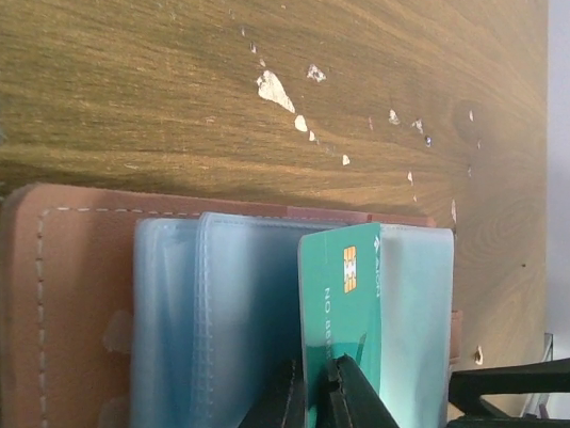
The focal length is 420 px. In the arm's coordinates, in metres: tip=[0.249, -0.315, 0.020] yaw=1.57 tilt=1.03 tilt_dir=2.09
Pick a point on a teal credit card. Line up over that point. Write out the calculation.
Teal credit card: at (339, 260)
Spot straight below the gripper: (316, 386)
Error right in the image ~ 0.008 m
Error up in the image ~ 0.028 m
Image right, in the arm's axes = (cos(yaw), sin(yaw)) = (cos(1.57), sin(1.57)) = (0.001, 1.000)
Image up, in the arm's axes = (-sin(yaw), cos(yaw)) = (-1.000, 0.001)
Move = error right * image right + error up * image up = 0.008 * (0.001, 1.000) + 0.028 * (-1.000, 0.001) = (-0.028, 0.008) m
Target = tip + move = (0.249, -0.315) + (-0.028, 0.008) = (0.221, -0.307) m
Length of the move = sqrt((-0.028)**2 + 0.008**2) = 0.029 m
Already lined up (within 0.02 m)? 0.029 >= 0.02, so no
